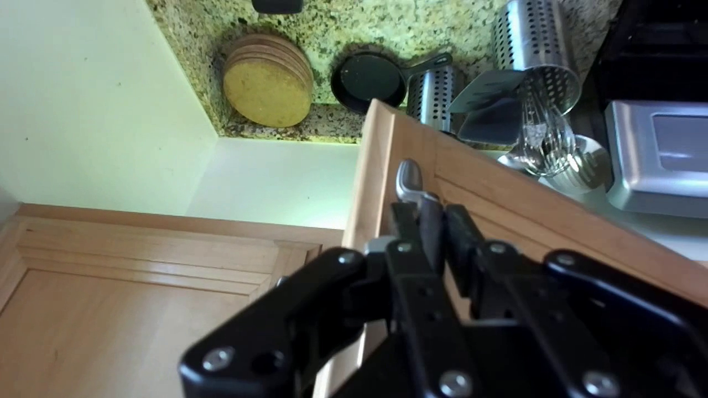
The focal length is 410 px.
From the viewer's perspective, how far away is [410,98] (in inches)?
31.41

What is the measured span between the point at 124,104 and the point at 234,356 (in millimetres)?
674

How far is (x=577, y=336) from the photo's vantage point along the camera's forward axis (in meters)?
0.082

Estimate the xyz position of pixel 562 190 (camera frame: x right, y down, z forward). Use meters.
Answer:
(0.342, -0.015, 0.672)

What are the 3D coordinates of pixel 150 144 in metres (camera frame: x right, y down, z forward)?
(-0.357, -0.096, 0.701)

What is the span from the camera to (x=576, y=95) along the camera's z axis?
0.601 metres

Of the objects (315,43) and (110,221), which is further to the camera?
(315,43)

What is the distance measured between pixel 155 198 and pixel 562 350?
761 mm

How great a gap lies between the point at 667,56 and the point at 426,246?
2.612 ft

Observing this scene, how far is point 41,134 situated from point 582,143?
0.732 m

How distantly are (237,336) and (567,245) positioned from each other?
21.7 cm

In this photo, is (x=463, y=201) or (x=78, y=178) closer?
(x=463, y=201)

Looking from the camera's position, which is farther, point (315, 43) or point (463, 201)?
point (315, 43)

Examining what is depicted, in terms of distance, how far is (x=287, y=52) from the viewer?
2.578ft

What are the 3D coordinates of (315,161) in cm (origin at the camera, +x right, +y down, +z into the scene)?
(-8.9, -8.3, 86.7)

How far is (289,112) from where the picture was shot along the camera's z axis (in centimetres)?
85.6

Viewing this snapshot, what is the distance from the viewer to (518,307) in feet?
0.310

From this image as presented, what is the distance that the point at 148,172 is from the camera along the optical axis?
0.703m

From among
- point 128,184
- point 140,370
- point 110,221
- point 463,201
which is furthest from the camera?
point 128,184

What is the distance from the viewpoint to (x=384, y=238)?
0.145m

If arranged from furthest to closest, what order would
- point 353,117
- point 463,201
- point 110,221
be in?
point 353,117
point 110,221
point 463,201

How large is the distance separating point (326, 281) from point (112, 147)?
0.632m

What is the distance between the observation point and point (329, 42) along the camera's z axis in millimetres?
794
